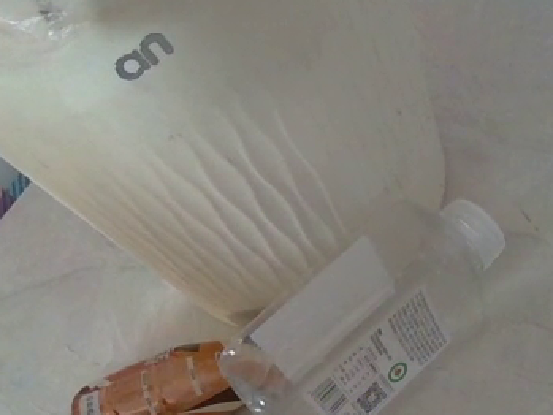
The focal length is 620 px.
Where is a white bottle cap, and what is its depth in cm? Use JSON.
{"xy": [463, 214], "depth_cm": 33.8}
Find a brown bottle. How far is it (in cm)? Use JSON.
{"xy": [160, 401], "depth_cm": 37.8}
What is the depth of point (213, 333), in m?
0.458
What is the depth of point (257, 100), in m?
0.261
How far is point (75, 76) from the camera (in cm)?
23.2
